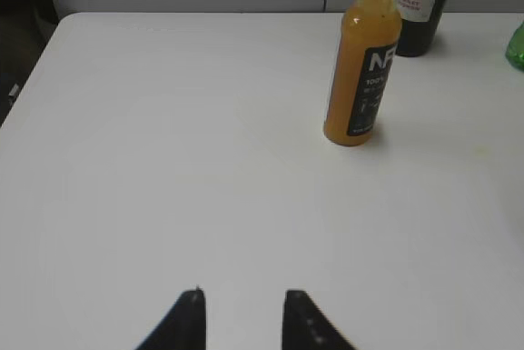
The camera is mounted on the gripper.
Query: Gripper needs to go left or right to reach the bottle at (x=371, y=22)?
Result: Easy: right.
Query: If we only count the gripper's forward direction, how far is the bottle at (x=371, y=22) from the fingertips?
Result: Around 26 centimeters forward.
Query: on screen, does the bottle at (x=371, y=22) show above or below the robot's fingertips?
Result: The bottle at (x=371, y=22) appears above the robot's fingertips in the image.
